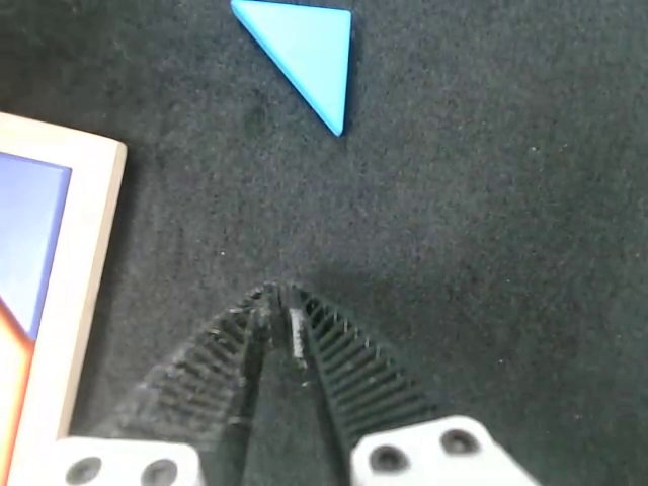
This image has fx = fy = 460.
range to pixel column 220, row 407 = 8.7 cm
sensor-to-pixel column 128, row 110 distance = 13.5 cm
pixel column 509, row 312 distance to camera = 14.8 cm
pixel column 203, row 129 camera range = 13.7 cm
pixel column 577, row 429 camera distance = 15.1 cm
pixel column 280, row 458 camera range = 14.1 cm
